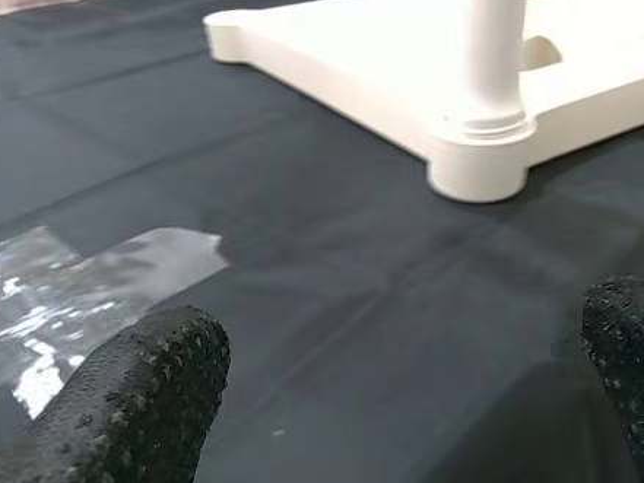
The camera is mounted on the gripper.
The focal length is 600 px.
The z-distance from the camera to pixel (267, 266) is 266 millimeters.
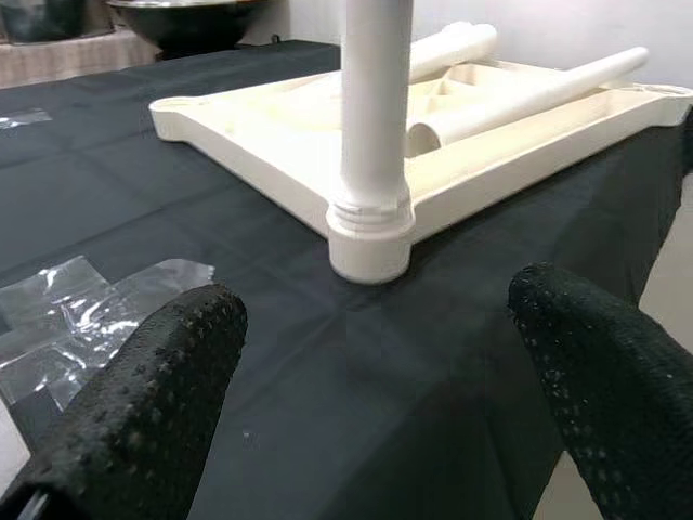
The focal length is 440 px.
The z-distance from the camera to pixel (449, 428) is 191 millimeters.
